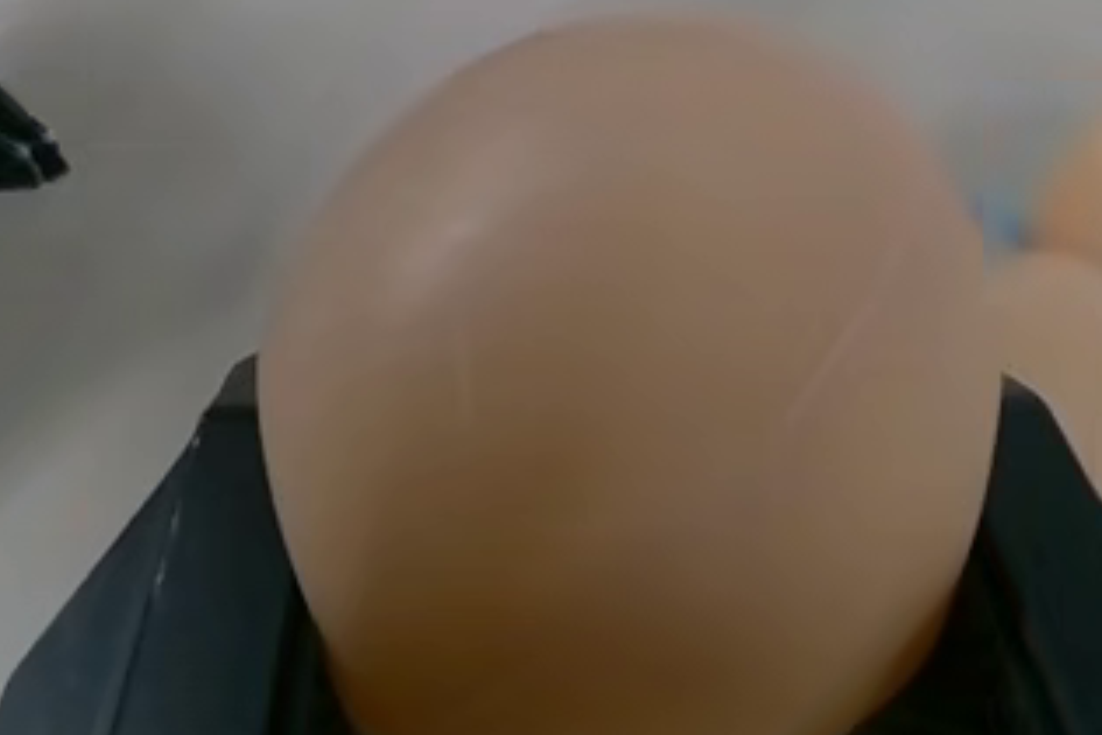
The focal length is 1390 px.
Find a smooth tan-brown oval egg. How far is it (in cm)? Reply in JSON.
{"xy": [631, 379], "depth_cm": 6.1}
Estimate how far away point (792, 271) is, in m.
0.063
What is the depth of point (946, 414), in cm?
6.6
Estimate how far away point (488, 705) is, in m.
0.062
